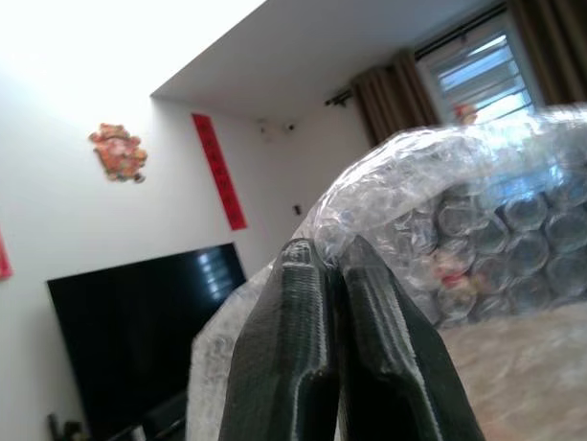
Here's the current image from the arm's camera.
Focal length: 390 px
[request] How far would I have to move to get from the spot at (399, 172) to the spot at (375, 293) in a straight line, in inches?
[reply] 2.1 in
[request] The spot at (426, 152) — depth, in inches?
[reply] 4.4 in
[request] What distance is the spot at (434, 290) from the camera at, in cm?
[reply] 11.5 cm
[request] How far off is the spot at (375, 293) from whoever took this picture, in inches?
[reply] 2.7 in
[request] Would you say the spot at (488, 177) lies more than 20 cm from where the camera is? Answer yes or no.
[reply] No
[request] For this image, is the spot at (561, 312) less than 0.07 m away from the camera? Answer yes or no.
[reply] No
